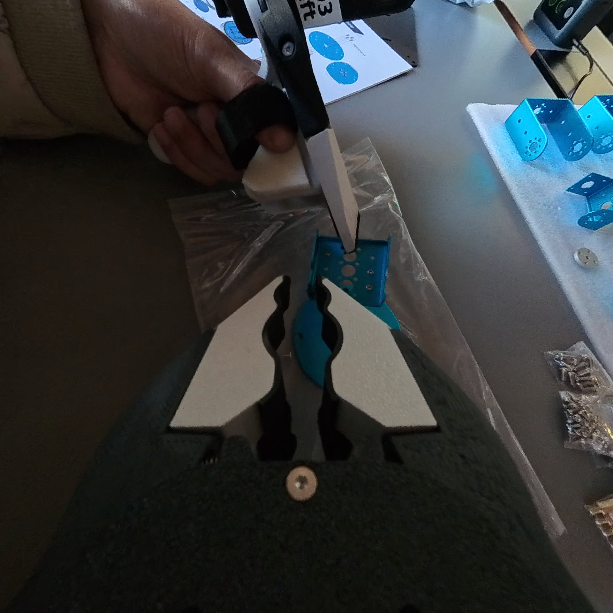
nearer to lens (the surface at <480, 103> / the perforated blue metal bracket at <353, 270>): The perforated blue metal bracket at <353, 270>.
the surface at <352, 527> vs the smooth matt grey table at <441, 139> nearer: The surface at <352, 527>.
Euclidean distance the smooth matt grey table at <441, 139> to the perforated blue metal bracket at <353, 270>: 8.8 inches.
distance camera to the surface at <170, 536>: 1.7 inches.
more distant: the surface at <336, 116> or the surface at <420, 500>: The surface at <336, 116>.
Distance (the surface at <420, 500>, the surface at <170, 536>): 1.7 inches.
the surface at <122, 268> range from camera: 7.0 inches.
